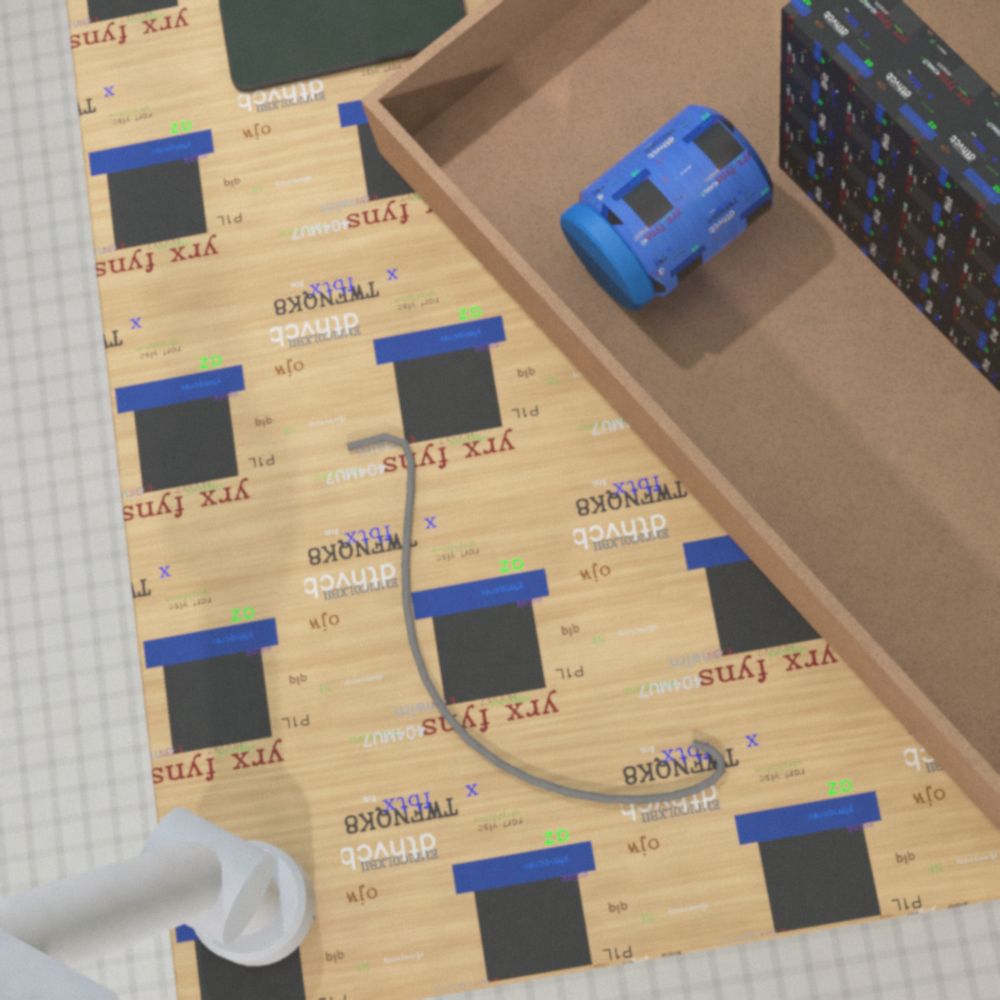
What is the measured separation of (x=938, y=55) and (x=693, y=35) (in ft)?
0.908

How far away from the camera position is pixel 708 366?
141.1 cm

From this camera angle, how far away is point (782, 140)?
4.602 ft

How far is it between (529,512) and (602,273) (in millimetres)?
154

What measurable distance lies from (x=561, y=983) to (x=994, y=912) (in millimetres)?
427

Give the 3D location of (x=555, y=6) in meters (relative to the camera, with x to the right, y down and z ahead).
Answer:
(0.036, -0.319, 1.473)

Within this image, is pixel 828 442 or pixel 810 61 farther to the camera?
pixel 828 442

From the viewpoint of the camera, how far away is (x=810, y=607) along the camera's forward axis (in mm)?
1324

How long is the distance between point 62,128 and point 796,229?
4.442 ft

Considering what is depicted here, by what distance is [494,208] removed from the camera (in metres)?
1.458

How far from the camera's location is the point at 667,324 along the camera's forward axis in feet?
4.666

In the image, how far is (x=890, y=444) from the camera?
4.540 ft

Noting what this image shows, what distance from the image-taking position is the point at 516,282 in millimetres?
1394

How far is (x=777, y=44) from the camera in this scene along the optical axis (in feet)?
4.822

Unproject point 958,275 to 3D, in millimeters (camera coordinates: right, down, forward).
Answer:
(263, -129, 1305)

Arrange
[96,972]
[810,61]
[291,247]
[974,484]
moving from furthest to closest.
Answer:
[96,972] > [291,247] > [974,484] > [810,61]

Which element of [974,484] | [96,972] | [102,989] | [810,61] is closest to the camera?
[102,989]

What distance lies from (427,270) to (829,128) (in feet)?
0.925

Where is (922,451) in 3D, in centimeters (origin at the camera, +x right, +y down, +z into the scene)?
(25.6, -2.9, 138.0)

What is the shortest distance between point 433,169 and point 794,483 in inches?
11.49

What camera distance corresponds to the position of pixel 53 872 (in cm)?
232.6

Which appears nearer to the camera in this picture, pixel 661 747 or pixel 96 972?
pixel 661 747

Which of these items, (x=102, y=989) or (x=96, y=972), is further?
(x=96, y=972)
